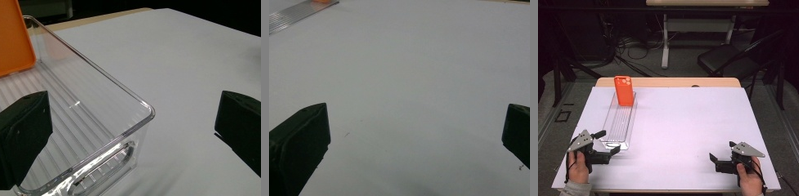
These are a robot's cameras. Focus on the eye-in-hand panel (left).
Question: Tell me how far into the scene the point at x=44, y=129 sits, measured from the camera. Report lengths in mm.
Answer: 84 millimeters.

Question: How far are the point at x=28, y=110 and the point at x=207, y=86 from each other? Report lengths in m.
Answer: Looks like 0.287 meters.

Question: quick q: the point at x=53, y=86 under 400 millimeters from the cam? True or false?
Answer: True.

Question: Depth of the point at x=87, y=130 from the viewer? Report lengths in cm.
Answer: It's about 20.2 centimeters away.

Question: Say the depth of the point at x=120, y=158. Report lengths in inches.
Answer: Its depth is about 5.4 inches.

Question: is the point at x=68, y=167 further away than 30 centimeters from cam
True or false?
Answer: False.

